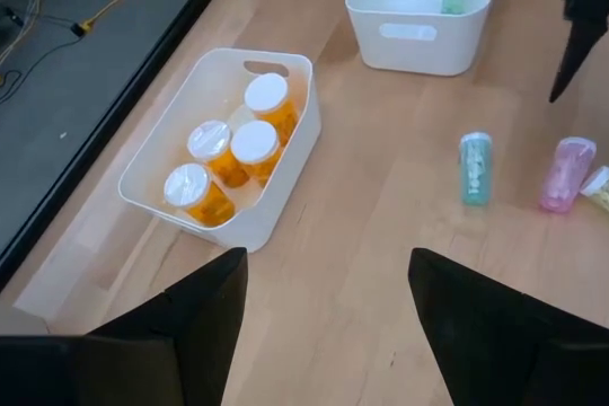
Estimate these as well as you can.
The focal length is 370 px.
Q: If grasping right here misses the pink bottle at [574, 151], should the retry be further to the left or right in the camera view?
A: right
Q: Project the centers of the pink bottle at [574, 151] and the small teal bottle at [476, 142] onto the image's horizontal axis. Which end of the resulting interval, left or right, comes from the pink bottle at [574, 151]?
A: right
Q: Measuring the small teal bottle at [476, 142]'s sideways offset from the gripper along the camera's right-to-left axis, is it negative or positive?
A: negative
